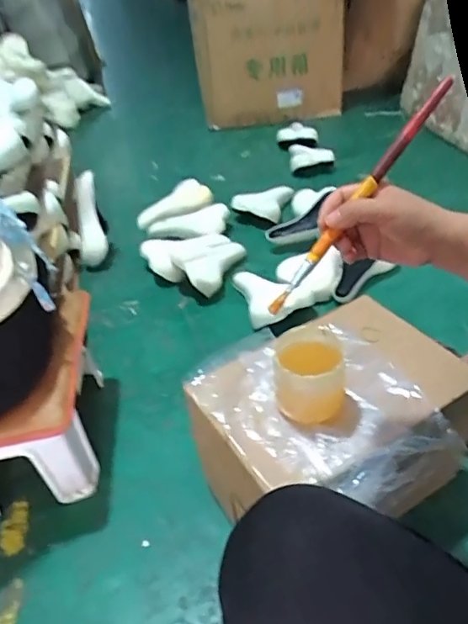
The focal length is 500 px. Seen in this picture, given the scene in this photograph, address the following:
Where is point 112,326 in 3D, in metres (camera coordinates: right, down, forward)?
(-0.301, 0.036, 1.234)

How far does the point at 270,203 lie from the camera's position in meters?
1.652

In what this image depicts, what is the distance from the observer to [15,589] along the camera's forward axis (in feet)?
2.498

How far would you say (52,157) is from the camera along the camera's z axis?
5.359 ft

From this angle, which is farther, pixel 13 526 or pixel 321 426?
pixel 13 526

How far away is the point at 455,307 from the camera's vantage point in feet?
3.812

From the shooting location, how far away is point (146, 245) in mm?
1409

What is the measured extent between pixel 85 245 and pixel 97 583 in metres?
1.015

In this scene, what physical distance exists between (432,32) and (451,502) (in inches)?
80.42

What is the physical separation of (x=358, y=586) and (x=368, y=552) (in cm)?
2.2

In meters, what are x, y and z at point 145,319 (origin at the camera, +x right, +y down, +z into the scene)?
(-0.226, 0.020, 1.269)

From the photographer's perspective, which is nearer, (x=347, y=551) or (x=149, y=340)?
(x=347, y=551)

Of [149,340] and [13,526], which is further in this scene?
[149,340]

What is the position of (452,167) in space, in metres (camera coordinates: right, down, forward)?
(0.694, -0.458, 1.582)

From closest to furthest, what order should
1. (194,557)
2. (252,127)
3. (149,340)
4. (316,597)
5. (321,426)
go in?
(316,597) → (321,426) → (194,557) → (149,340) → (252,127)

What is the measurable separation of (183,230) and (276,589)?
4.247ft

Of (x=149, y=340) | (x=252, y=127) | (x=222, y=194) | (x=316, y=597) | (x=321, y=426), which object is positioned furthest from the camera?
(x=252, y=127)

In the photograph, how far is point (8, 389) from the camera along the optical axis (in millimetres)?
740

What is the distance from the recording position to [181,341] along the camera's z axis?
1186 millimetres

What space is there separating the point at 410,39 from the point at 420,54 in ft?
1.279

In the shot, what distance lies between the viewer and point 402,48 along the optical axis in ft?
7.868

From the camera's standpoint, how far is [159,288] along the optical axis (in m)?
1.364

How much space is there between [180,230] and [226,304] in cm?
40.7
